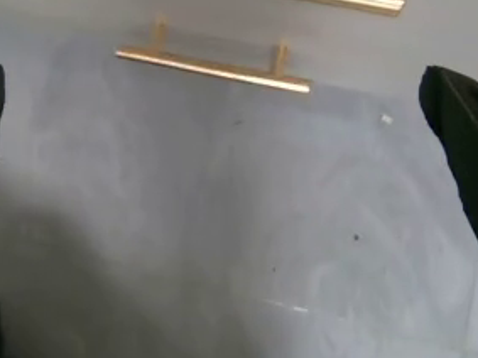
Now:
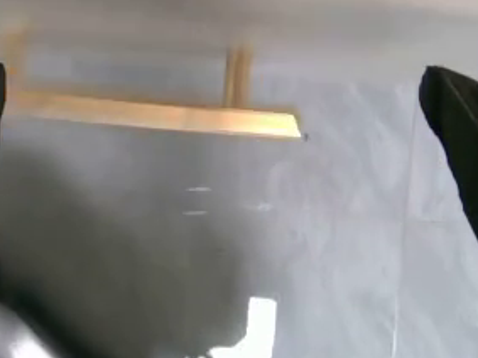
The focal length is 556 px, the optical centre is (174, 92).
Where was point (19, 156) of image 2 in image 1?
[43, 215]
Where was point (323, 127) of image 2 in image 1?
[377, 230]
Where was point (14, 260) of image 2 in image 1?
[23, 329]
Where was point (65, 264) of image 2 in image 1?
[75, 341]
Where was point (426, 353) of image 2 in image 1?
out of view
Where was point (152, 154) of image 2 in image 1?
[185, 233]
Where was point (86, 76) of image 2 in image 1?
[126, 141]
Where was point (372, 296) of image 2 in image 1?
out of view
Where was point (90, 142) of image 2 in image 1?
[120, 211]
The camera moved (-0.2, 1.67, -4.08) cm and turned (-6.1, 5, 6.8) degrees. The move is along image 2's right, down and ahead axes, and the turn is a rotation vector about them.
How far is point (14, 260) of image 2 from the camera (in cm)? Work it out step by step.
Match in image 1: (23, 329)
Lens distortion: small
Without the rotation = (23, 329) rotated by (6.1, -5, -6.8) degrees = (3, 285)
Parallax in y = 285 - 260 = 25 px
Pixels from centre = 285 - 92 = 193 px
Depth = (focal length × move down - pixels from centre × move ahead) / parallax = (556 × 1.67 - 193 × (-4.08)) / 25 = (928.52 - (-787.44)) / 25 = 1715.96 / 25 = 68.6 cm
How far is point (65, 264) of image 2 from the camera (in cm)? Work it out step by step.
Match in image 1: (75, 341)
Lens distortion: small
Without the rotation = (75, 341) rotated by (6.1, -5, -6.8) degrees = (56, 289)
Parallax in y = 289 - 264 = 25 px
Pixels from centre = 289 - 92 = 197 px
Depth = (focal length × move down - pixels from centre × move ahead) / parallax = (556 × 1.67 - 197 × (-4.08)) / 25 = (928.52 - (-803.76)) / 25 = 1732.28 / 25 = 69.3 cm
